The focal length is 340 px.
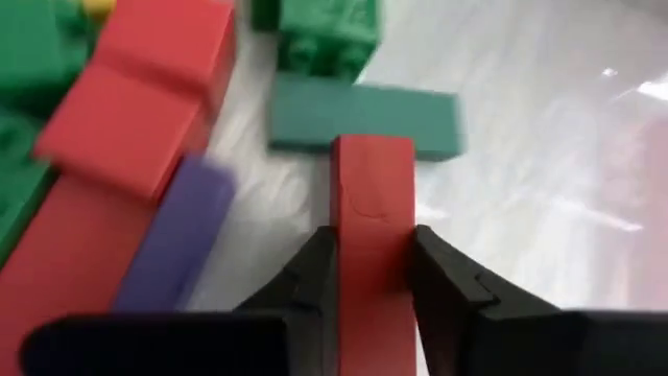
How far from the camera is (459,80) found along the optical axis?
0.156 m

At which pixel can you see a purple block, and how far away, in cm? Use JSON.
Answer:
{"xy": [177, 245], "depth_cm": 9.1}

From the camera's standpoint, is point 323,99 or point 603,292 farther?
point 603,292

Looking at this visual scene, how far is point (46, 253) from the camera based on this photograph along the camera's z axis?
0.294 feet

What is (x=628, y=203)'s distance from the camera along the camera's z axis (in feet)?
0.544

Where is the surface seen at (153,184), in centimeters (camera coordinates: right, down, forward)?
(-4.7, -0.1, 8.8)

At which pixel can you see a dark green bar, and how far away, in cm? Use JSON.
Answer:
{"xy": [363, 120], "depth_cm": 12.4}

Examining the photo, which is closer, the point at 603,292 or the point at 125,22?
the point at 125,22

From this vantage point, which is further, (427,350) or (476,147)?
(476,147)

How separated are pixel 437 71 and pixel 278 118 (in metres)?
0.081

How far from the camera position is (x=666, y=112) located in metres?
0.185

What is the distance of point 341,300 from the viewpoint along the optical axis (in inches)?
3.72

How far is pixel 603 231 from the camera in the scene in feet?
0.520

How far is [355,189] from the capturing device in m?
0.099

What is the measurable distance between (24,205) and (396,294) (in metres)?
0.102

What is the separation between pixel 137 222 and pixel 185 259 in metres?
0.018

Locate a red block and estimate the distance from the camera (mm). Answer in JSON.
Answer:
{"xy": [372, 225], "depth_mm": 98}

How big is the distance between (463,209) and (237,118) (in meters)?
0.099

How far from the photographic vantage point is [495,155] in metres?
0.152

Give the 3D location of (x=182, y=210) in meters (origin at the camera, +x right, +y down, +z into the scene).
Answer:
(-0.041, 0.006, 0.093)
